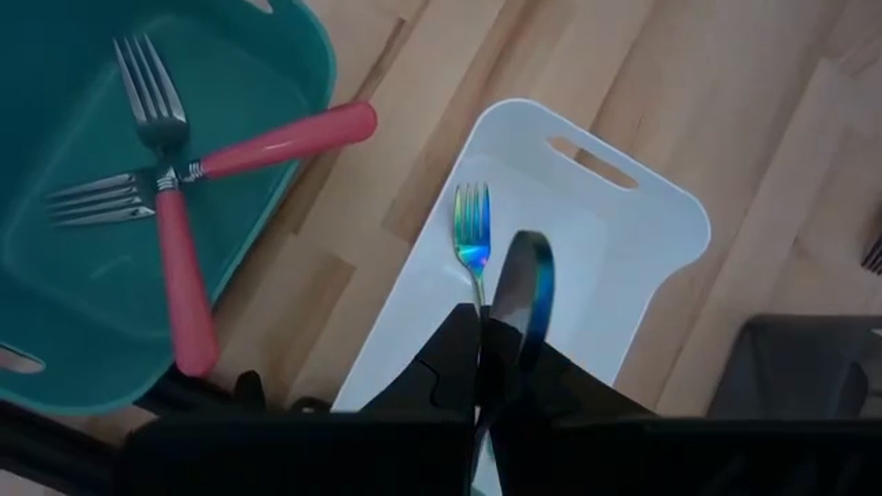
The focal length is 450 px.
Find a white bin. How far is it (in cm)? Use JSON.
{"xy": [648, 262], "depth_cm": 27.1}
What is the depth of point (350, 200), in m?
0.28
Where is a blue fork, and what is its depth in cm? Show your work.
Position in the image: (470, 236)
Endpoints: (454, 243), (489, 243)
Span in the image = 489 − 454 = 35 px
Real span ≈ 2.3 cm
Distance from the camera = focal length × real span / span in the image = 450 × 2.3 / 35 = 29.6 cm
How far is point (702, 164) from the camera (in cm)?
32.5
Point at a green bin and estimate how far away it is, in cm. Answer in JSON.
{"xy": [276, 55], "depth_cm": 25.3}
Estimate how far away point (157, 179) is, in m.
0.25
